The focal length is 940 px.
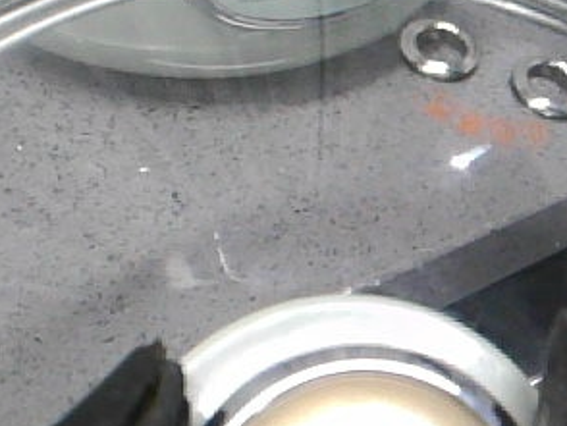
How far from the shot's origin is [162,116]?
36.5 cm

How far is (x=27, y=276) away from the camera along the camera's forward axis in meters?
0.322

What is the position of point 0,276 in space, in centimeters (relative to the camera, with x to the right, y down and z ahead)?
(-9.1, 2.1, 32.2)

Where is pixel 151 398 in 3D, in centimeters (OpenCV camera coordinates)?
(-1.4, 2.0, 10.7)

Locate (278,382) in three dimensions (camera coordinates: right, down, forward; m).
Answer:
(-0.001, 0.019, 0.109)

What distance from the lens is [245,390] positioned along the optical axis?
4.35 inches

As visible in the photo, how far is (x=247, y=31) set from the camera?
33.7 cm

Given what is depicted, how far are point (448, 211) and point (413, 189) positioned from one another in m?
0.015

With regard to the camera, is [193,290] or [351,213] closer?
[193,290]

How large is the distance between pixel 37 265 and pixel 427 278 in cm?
13.2

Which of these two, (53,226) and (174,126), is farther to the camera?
(174,126)

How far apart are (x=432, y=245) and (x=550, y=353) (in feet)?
0.729

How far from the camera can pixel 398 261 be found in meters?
0.336

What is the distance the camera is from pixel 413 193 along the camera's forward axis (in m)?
0.353

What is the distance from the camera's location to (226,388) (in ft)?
0.375

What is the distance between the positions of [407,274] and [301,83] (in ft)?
0.293

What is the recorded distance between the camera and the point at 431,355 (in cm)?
11.7

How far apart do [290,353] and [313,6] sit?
0.719ft

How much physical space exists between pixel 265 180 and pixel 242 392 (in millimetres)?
243

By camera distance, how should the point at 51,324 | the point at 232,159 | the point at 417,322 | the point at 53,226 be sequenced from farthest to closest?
the point at 232,159 → the point at 53,226 → the point at 51,324 → the point at 417,322

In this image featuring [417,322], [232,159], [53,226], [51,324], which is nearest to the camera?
[417,322]

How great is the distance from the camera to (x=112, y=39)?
333 mm

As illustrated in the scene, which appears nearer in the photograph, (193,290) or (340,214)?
(193,290)
